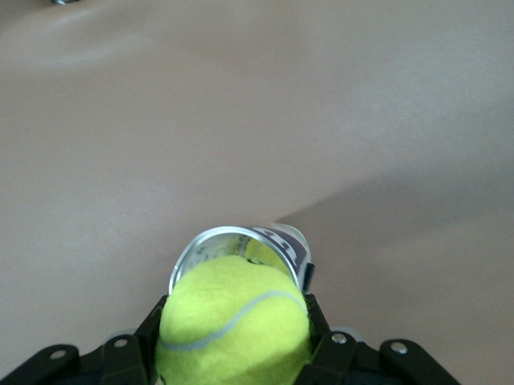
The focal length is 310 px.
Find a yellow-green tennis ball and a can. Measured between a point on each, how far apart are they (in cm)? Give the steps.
Yellow-green tennis ball: at (234, 329), depth ≈ 10.5 cm
Can: at (277, 245), depth ≈ 16.6 cm
Gap across the image ≈ 2.6 cm
Depth gap = 16.6 − 10.5 = 6.1 cm
Total distance = √(gap across the image² + depth gap²) = √(2.6² + 6.1²) = 6.6 cm
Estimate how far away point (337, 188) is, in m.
0.363
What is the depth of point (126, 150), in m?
0.391
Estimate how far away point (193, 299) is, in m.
0.115
